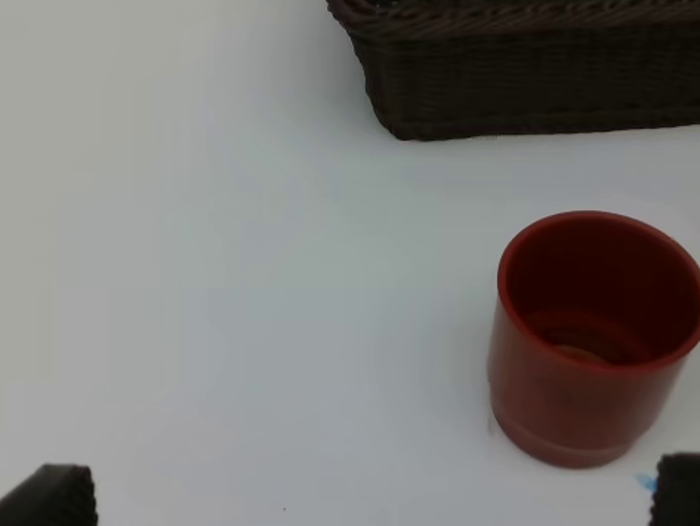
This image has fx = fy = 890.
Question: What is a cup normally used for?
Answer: A cup is normally used for holding drinks.

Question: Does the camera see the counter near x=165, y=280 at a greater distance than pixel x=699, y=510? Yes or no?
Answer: yes

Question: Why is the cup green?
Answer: It's not green; it's red.

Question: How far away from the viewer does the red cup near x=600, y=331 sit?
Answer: 44.2 centimetres

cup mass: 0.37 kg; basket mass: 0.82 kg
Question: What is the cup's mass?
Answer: The cup's mass is 0.37 kg.

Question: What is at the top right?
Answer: It is a dark brown woven basket.

